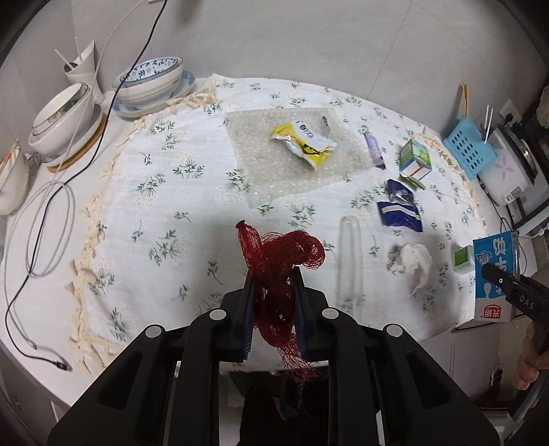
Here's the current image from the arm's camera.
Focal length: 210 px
[request] which one closer to camera, the point at column 377, row 345 or the point at column 219, row 212?
A) the point at column 219, row 212 B) the point at column 377, row 345
[reply] B)
[request] How far does the point at column 443, row 155 lie from the point of view of this shot?
A) 27.8 cm B) 18.0 cm C) 42.8 cm D) 65.9 cm
[reply] C)
[request] I want to know how far the point at column 353, row 308 is from the camera.
A) 23.1 cm B) 6.1 cm C) 11.9 cm
[reply] A)
[request] Tell me if the point at column 407, row 72 is beyond 70 cm from the camera.
A) No B) Yes
[reply] A)
[request] How much is the distance from the point at column 353, row 308 to the point at column 443, row 155?
A) 52.6 cm B) 114.4 cm
[reply] A)
[request] I want to know how far the point at column 227, row 306 is from the camera.
A) 4.3 cm B) 8.6 cm
[reply] B)
[request] Judge whether the point at column 235, row 154 lies more than 40 cm away from the camera.
A) Yes B) No
[reply] B)
[request] Please estimate how far the point at column 227, row 306 lies from the point at column 377, row 345.
A) 6.3 cm B) 9.3 cm
[reply] A)
